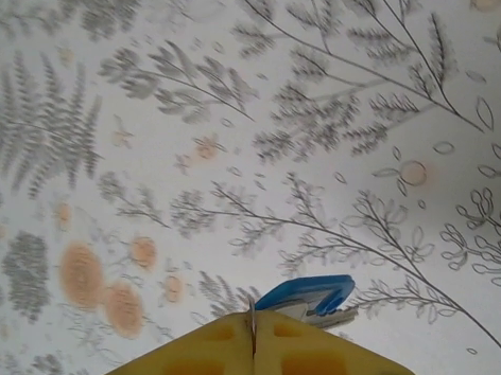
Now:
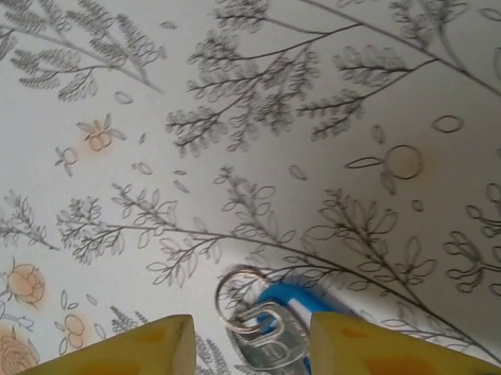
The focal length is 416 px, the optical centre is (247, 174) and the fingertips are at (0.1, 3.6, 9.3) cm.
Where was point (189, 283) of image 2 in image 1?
[258, 255]
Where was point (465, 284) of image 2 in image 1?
[454, 263]
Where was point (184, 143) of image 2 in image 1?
[264, 155]
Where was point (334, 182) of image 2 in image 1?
[365, 185]
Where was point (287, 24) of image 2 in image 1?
[339, 78]
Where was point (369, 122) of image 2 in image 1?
[391, 145]
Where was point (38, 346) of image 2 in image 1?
[144, 300]
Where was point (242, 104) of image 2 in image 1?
[306, 129]
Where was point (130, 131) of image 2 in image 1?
[228, 145]
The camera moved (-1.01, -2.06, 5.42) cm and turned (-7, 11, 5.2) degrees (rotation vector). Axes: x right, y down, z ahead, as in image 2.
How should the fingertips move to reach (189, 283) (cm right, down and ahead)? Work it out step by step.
In image 1: (258, 255)
Lens distortion: small
Corrected for the turn = (258, 255) rotated by (7, -11, -5.2) degrees = (183, 206)
Disparity in y = 206 − 283 = -77 px
Pixels from centre = 206 − 174 = 32 px
Depth = (focal length × move down − pixels from centre × move ahead) / disparity = (416 × (-2.06) − 32 × 5.42) / (-77) = (-856.96 − 173.44) / (-77) = -1030.4 / (-77) = 13.4 cm
Right of the camera = (x − centre x) × depth / focal length = (189 − 247) × 13.4 / 416 = -1.9 cm
Down from the camera = (y − centre y) × depth / focal length = (283 − 174) × 13.4 / 416 = 3.5 cm
Offset = (right, down, depth) − fingertips = (-1.9, 3.5, 13.4) − (0.1, 3.6, 9.3) = (-2.0, -0.1, 4.1) cm
Would closing now pinch that exact spot? no
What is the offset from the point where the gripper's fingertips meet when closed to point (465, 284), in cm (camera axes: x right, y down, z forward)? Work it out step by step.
In image 1: (454, 263)
Lens distortion: small
Corrected for the turn = (454, 263) rotated by (7, -11, -5.2) degrees = (364, 193)
Disparity in x = 364 − 465 = -101 px
Pixels from centre = 364 − 247 = 117 px
Depth = (focal length × move right − pixels from centre × move ahead) / disparity = (416 × (-1.01) − 117 × 5.42) / (-101) = (-420.16 − 634.14) / (-101) = -1054.3 / (-101) = 10.4 cm
Right of the camera = (x − centre x) × depth / focal length = (465 − 247) × 10.4 / 416 = 5.5 cm
Down from the camera = (y − centre y) × depth / focal length = (284 − 174) × 10.4 / 416 = 2.8 cm
Offset = (right, down, depth) − fingertips = (5.5, 2.8, 10.4) − (0.1, 3.6, 9.3) = (5.4, -0.8, 1.1) cm
Would closing now pinch that exact spot? no
